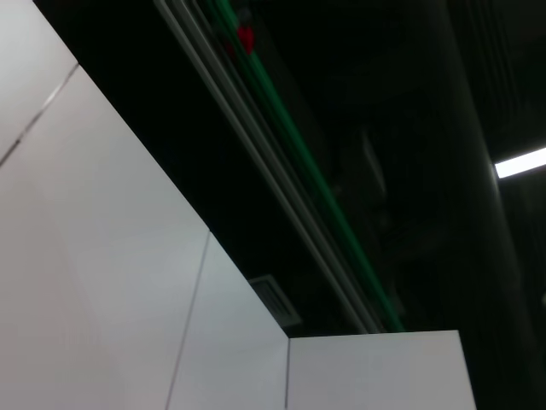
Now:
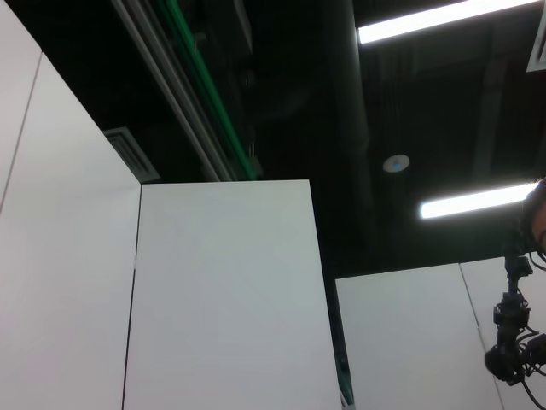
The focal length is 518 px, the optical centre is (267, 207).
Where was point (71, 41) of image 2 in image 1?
[224, 203]
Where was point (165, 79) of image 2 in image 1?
[305, 228]
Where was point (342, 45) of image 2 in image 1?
[479, 182]
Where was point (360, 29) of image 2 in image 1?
[497, 165]
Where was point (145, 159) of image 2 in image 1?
[288, 303]
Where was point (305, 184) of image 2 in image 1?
[455, 335]
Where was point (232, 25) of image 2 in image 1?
[365, 175]
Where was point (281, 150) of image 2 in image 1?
[424, 288]
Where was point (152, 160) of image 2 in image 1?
[294, 303]
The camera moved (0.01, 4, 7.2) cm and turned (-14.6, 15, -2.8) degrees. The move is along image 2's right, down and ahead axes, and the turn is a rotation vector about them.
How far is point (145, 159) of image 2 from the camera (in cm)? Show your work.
Match in image 1: (288, 303)
Lens distortion: small
With the camera's turn undone = (288, 303) rotated by (14.6, -15, 2.8) degrees = (149, 167)
Disparity in y = 167 - 159 = 8 px, too small to triangulate
Estimated depth ≈ 312.9 cm
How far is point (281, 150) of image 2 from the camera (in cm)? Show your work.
Match in image 1: (424, 288)
Lens distortion: small
With the camera's turn undone = (424, 288) rotated by (14.6, -15, 2.8) degrees = (282, 158)
Disparity in y = 158 - 150 = 8 px, too small to triangulate
Estimated depth ≈ 378.2 cm
